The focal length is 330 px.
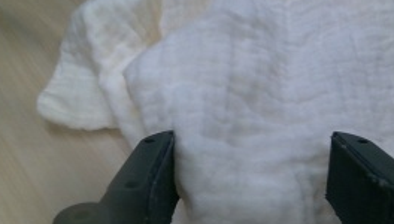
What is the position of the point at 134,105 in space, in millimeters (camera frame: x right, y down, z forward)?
(-23, -2, 127)

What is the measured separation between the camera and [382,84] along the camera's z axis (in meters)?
0.12

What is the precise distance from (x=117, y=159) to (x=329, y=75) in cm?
9.8

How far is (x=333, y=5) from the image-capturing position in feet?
0.50

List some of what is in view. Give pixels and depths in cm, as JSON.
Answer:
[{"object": "cloth", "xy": [281, 106], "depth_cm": 11.5}]

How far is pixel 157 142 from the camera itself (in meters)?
0.09

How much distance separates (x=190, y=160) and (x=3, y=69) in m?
0.17

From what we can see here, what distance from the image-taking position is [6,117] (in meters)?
0.18

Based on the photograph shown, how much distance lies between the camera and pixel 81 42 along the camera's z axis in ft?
0.57

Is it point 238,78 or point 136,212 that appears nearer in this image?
point 136,212

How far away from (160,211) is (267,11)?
11.4 cm

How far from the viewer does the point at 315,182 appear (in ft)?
0.30

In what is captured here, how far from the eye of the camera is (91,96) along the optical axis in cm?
17.1

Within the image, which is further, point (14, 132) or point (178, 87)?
point (14, 132)

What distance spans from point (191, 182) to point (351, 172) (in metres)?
0.04

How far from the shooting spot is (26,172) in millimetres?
158

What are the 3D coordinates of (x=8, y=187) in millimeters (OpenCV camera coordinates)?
(-87, 35, 155)

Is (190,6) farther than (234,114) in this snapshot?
Yes
